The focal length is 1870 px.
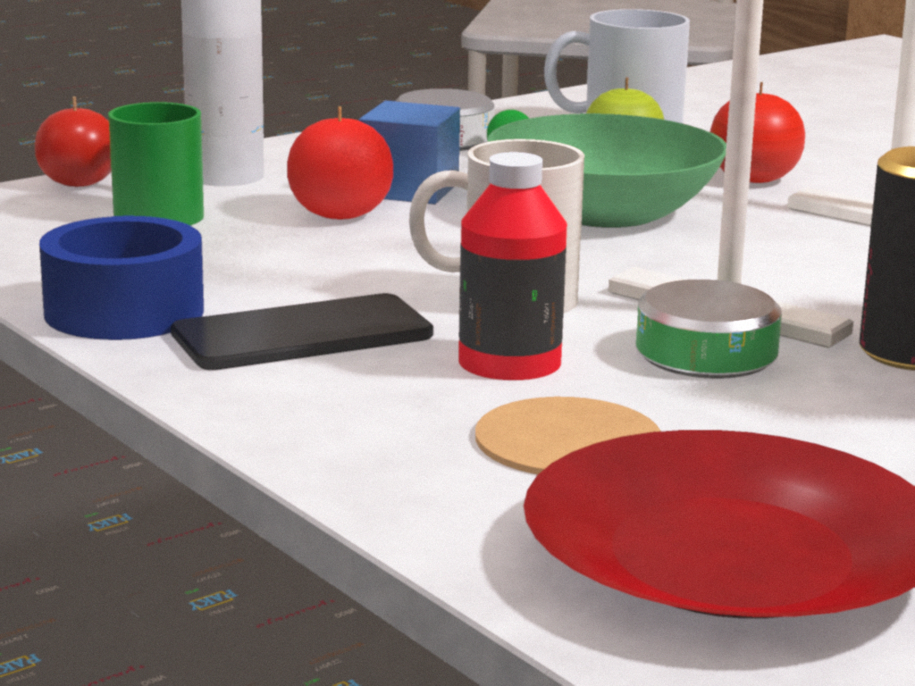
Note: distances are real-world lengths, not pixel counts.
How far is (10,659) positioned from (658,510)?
51.67 inches

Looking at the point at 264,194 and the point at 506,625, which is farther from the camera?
the point at 264,194

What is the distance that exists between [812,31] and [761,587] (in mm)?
3836

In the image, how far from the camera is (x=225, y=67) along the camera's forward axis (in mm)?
1414

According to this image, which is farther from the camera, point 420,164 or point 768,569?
point 420,164

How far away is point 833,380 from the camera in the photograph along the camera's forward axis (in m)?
1.09

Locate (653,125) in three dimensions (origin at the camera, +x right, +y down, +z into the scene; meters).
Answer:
(0.152, -0.169, 1.453)

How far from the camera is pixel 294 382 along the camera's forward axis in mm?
1073

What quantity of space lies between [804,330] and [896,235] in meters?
0.09

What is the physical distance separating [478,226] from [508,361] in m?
0.08

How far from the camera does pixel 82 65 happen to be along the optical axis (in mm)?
4825

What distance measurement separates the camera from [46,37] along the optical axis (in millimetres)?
5149

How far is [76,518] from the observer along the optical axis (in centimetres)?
238.6

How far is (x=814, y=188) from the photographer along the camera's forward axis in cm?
147.3

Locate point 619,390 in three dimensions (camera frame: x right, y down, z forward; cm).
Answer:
(9.3, 2.7, 107.1)

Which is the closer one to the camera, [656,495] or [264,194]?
[656,495]

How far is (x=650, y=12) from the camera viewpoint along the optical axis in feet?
5.28
